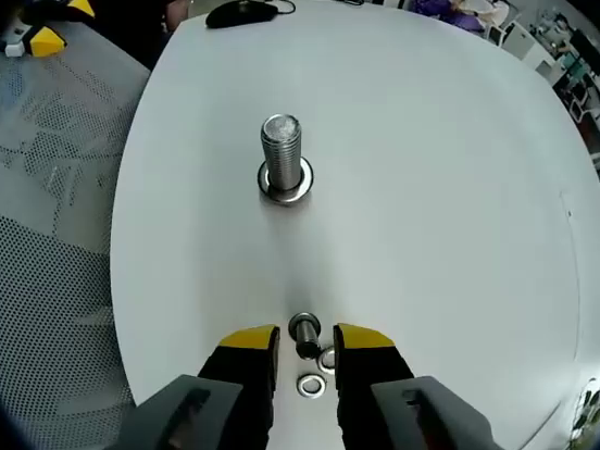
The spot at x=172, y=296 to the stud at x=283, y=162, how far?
approx 12.3 cm
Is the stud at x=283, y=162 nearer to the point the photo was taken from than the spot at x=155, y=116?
yes
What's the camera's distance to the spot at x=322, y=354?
Close to 13.4 cm.
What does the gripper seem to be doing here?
It seems to be about to pick up the small bolt between its fingers.
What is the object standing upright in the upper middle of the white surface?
A metal bolt, threaded end up
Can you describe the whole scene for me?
A gripper with yellow-tipped black fingers reaches over a white table holding metal bolts and small rings. A grey mesh surface is on the left, and a cluttered room shows in the background at the upper right.
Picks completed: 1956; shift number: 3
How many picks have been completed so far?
1956 picks have been completed.
